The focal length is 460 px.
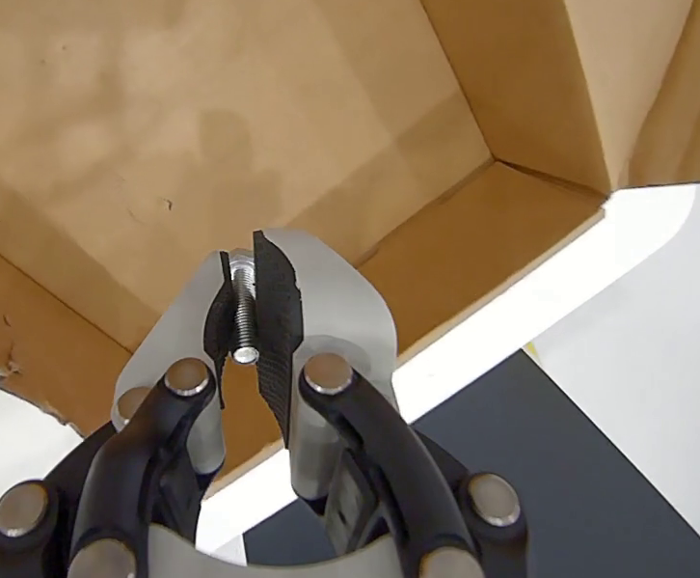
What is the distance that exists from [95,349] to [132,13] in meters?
0.140

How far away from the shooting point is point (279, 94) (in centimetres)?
18.4

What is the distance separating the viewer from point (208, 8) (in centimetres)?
15.9

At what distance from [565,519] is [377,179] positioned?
2.570 ft

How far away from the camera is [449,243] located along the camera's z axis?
217mm

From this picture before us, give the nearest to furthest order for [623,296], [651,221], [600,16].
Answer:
[600,16], [651,221], [623,296]

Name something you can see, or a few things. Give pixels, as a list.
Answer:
- small threaded bolt (242, 313)

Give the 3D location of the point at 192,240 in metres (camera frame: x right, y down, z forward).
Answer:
(-0.074, -0.022, 0.205)

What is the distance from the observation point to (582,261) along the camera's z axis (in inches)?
11.92

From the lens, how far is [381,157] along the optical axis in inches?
8.42

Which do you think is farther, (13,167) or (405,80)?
(405,80)

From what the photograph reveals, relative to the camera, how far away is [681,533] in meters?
0.721

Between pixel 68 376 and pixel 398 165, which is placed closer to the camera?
pixel 68 376

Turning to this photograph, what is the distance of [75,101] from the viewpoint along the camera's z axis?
0.524 ft

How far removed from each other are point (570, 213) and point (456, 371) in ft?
0.505

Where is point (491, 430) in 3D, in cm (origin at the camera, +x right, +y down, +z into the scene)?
(26.2, 27.2, 94.1)

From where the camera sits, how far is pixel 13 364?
149 millimetres

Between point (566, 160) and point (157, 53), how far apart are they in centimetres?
16.6
